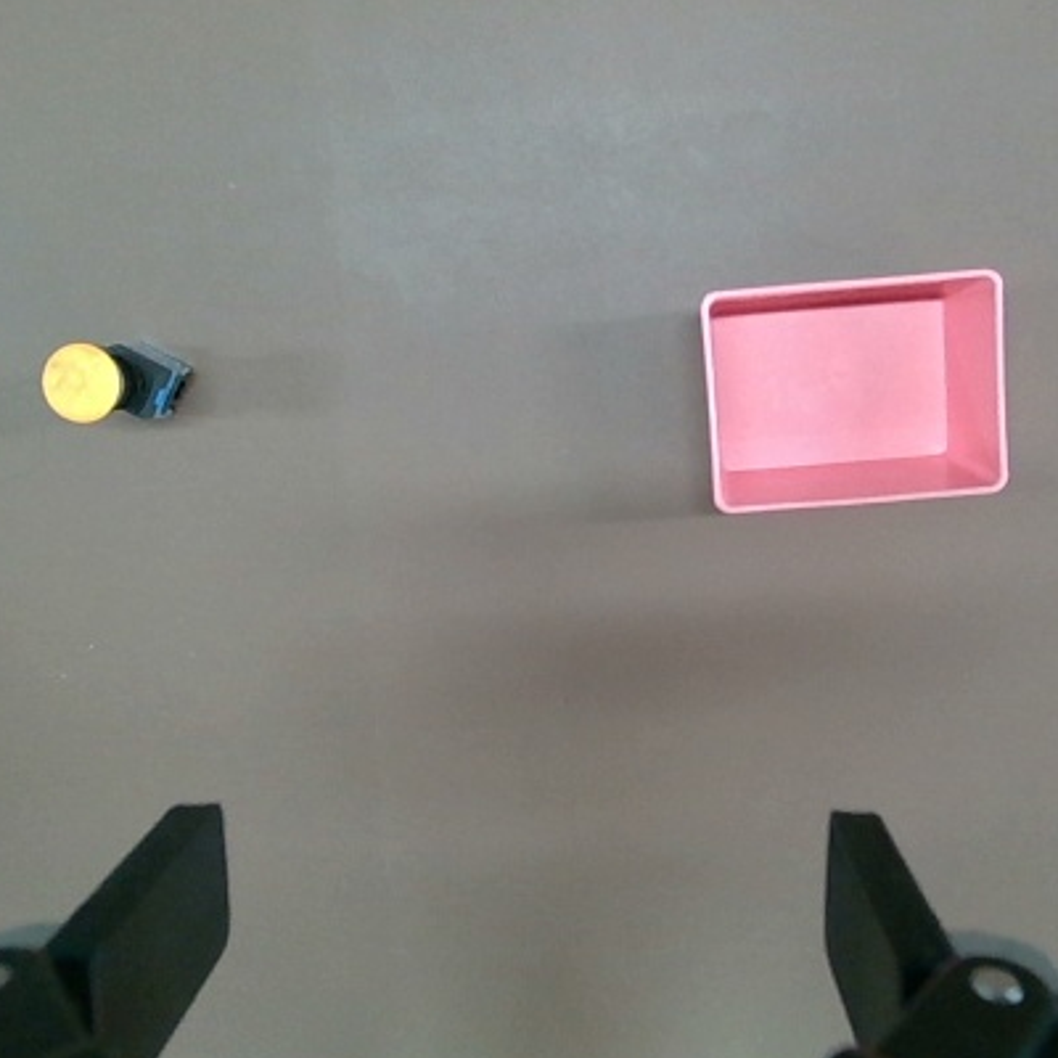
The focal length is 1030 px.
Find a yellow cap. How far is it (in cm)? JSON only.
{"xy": [83, 382], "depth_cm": 49.6}
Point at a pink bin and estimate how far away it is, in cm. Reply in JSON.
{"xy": [853, 387], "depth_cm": 56.3}
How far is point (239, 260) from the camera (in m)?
0.563
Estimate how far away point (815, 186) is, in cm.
54.9
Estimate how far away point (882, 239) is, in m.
0.552
